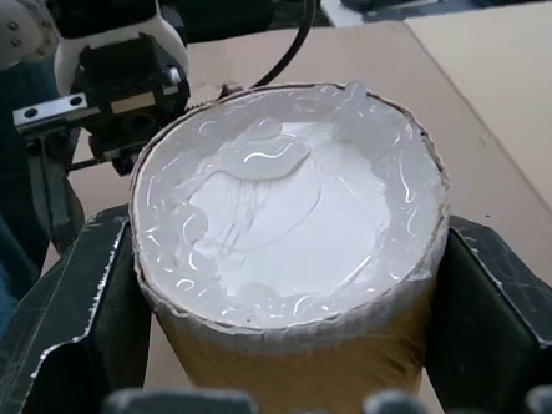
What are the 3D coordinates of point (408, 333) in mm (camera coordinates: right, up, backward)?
(21, -20, -80)

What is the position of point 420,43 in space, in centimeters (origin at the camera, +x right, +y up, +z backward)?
(17.5, 20.0, -60.5)

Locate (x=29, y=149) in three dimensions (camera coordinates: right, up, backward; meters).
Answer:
(-0.102, 0.024, -0.196)

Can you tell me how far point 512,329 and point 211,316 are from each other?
0.132ft

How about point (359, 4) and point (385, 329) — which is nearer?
point (385, 329)

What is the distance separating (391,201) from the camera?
0.081m

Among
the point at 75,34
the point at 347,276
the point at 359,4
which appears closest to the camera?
the point at 347,276

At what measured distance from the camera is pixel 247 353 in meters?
0.072

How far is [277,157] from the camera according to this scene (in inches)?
3.52

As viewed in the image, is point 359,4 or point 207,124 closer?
point 207,124

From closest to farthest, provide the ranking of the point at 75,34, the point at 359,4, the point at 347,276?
the point at 347,276 < the point at 75,34 < the point at 359,4

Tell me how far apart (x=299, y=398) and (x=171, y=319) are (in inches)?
1.00

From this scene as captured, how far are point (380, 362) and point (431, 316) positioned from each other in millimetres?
14

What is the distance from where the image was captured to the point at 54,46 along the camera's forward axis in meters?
0.281

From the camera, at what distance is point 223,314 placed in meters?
0.069

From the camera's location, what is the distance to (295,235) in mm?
80

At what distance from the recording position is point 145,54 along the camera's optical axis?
203 millimetres

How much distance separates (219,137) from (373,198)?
1.22 inches

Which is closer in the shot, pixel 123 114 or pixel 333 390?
pixel 333 390

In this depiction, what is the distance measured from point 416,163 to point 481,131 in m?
0.423

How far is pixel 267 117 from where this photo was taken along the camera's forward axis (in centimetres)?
9.5

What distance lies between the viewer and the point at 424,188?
0.080 m
